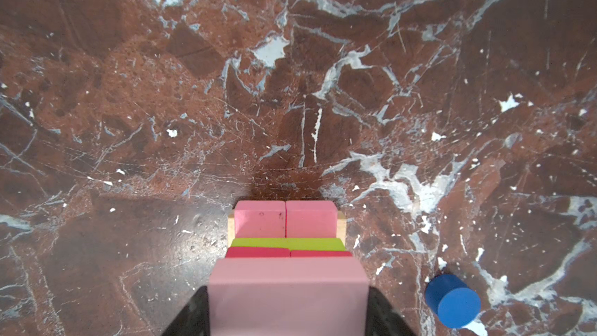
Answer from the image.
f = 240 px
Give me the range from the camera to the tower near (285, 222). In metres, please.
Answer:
0.133 m
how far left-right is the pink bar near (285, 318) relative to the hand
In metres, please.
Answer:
0.001 m to the right
